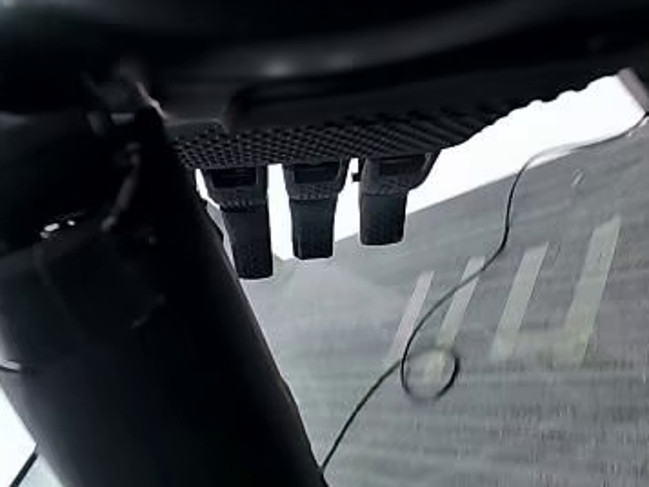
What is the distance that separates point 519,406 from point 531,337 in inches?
5.06

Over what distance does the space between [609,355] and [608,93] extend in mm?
634

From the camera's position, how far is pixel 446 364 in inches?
39.56

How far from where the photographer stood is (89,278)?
6.4cm

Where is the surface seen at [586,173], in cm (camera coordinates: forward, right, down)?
(113.8, 47.6, -12.3)

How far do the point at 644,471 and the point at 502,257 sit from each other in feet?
1.696

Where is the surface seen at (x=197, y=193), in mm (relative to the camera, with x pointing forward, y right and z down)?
(77, -18, -7)

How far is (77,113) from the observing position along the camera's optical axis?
6.0 centimetres

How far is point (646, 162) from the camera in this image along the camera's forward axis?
1047 mm

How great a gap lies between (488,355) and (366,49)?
0.954 meters

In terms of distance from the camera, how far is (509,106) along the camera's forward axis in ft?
0.234

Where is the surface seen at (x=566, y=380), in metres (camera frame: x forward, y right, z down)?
(0.812, 0.330, 0.194)

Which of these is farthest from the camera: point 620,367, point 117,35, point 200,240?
point 620,367

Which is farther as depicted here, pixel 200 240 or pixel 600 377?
pixel 600 377

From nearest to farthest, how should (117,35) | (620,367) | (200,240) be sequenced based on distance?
(117,35) → (200,240) → (620,367)

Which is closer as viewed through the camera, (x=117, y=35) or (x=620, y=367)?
(x=117, y=35)

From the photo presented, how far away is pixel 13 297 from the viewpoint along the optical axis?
0.061 m

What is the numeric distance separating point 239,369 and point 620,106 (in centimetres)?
127.4

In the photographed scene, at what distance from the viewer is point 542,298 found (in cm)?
96.6

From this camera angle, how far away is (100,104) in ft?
0.199

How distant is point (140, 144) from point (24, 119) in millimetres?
14

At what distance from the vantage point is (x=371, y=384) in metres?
1.111

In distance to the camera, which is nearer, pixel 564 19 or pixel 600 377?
pixel 564 19
